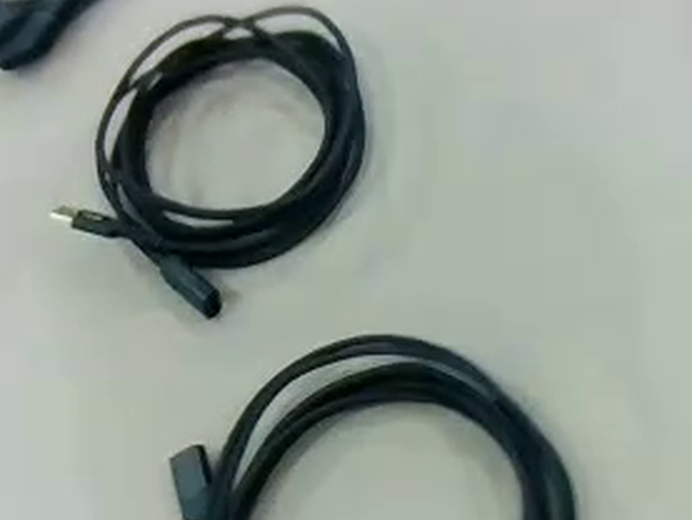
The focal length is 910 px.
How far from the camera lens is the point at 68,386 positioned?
42.4cm

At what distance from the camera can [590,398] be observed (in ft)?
1.187

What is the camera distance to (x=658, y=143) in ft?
1.326

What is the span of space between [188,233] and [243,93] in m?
0.088

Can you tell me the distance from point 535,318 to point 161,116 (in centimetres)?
22.9

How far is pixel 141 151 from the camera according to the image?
0.461 meters

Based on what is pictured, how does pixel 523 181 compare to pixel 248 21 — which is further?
pixel 248 21

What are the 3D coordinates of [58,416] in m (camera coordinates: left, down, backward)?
(0.139, 0.071, -0.418)

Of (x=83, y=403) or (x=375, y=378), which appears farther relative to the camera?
(x=83, y=403)

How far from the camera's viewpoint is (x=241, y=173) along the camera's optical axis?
0.450 metres

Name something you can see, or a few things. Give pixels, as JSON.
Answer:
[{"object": "largest black coiled cable", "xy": [390, 373]}]

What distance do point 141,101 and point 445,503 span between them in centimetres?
25.9

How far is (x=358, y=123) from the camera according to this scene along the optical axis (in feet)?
1.425

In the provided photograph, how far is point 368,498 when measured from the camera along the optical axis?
1.200 ft

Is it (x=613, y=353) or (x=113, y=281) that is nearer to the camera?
(x=613, y=353)

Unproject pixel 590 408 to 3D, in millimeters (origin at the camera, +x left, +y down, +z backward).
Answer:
(-100, 60, -360)

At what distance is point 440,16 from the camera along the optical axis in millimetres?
463
